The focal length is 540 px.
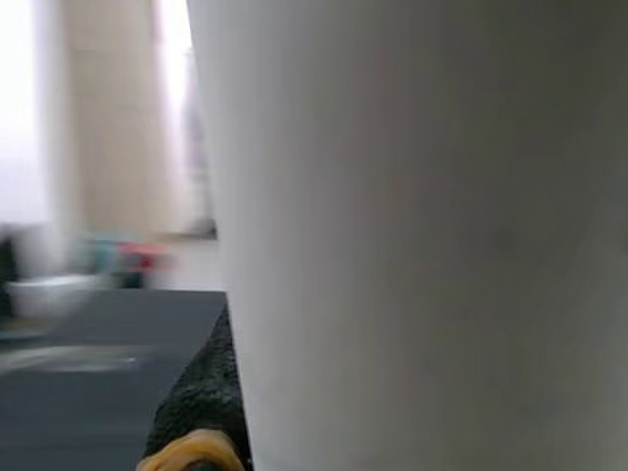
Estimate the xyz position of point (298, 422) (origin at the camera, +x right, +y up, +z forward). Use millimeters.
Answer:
(-2, -22, 62)

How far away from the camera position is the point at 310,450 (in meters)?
0.063

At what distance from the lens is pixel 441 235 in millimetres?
49

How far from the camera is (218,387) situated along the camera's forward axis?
0.230 ft

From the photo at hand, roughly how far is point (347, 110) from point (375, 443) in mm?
37

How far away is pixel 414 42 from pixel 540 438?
0.144ft

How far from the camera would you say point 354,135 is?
47mm

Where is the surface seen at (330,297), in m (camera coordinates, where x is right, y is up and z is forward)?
(0.002, -0.006, 0.054)

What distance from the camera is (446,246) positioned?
4.9cm

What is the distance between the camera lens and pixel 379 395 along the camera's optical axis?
0.057 metres

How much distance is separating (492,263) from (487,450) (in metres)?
0.023

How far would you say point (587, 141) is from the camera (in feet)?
0.144

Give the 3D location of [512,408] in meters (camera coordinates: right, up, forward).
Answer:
(0.021, -0.018, 0.055)

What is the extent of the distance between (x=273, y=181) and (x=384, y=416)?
28mm

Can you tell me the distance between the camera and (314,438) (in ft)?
0.203

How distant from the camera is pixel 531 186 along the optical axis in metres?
0.046

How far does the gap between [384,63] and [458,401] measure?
3.6 centimetres
